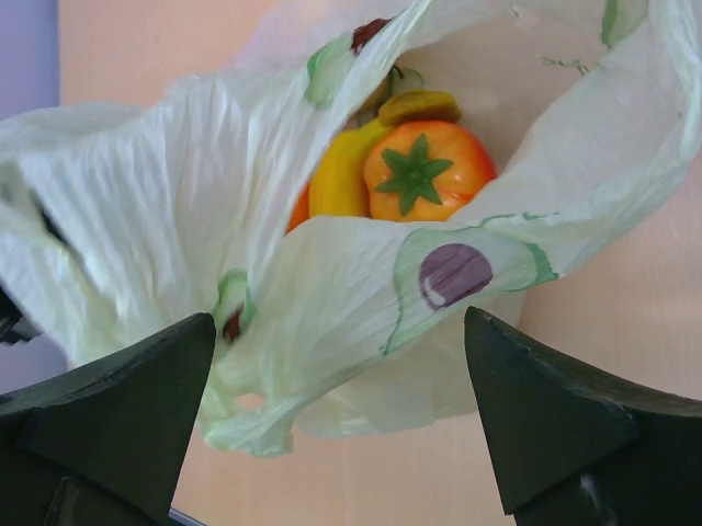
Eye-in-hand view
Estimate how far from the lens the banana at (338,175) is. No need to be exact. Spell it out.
eleven inches
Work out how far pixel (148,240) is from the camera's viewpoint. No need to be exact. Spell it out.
seven inches
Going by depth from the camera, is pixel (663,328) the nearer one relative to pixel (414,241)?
no
